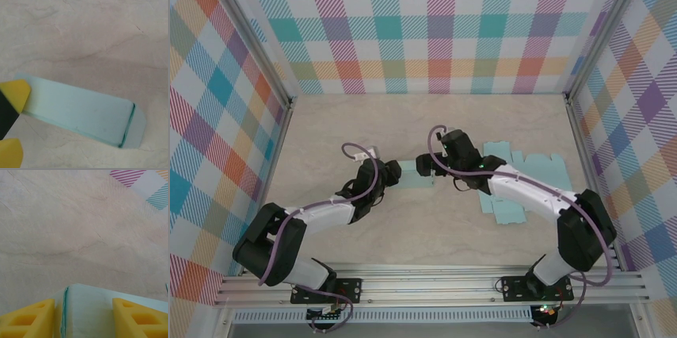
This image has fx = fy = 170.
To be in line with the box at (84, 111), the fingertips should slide 0.8 in left.
